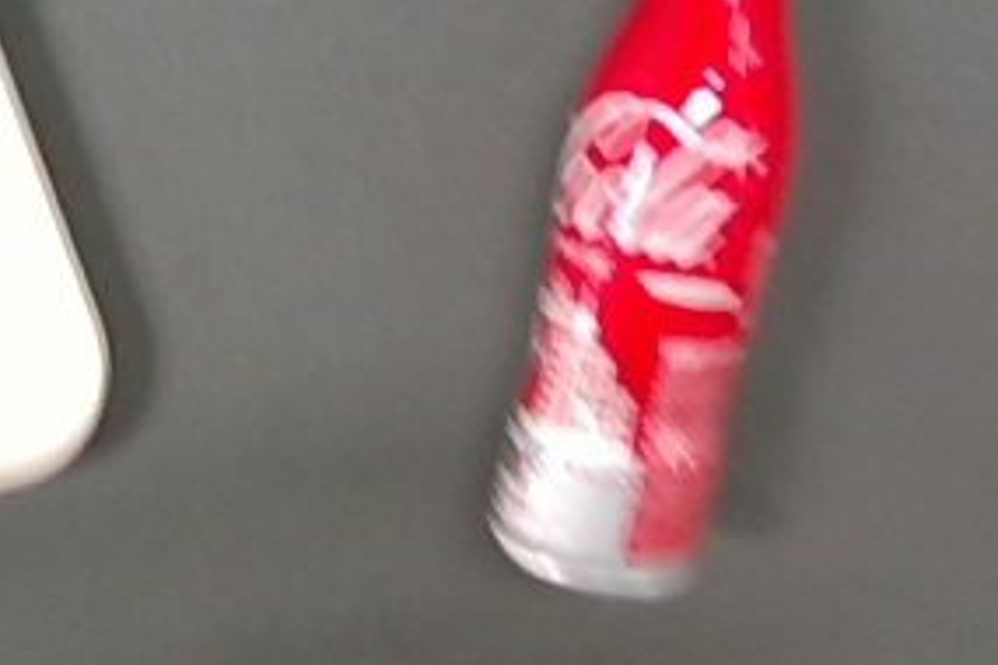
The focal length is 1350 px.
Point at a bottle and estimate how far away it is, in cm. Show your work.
Position in the image: (684, 124)
Edge pixels: (563, 162), (778, 210)
Size in the image = √((778 - 563)² + (210 - 162)²) = 220 px
Actual size ≈ 5.0 cm
Distance from the camera = focal length · actual size / size in the image = 1350 · 5.0 / 220 = 30.7 cm
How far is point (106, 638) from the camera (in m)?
0.380
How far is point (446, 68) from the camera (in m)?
0.340
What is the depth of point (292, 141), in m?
0.345
